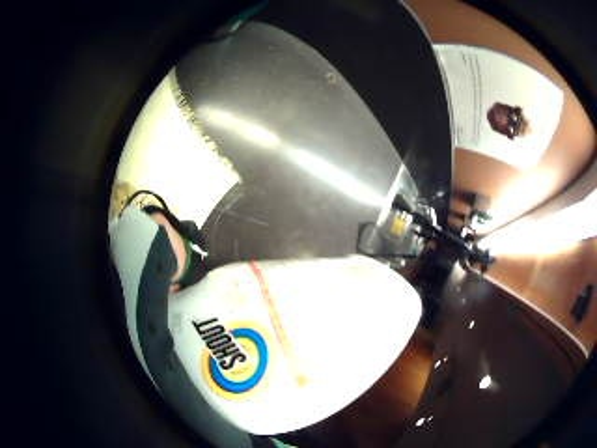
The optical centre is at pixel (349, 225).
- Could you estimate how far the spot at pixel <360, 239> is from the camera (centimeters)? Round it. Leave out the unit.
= 49
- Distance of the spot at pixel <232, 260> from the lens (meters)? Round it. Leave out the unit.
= 0.24
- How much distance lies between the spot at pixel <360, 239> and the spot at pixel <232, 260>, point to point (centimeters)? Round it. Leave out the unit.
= 37
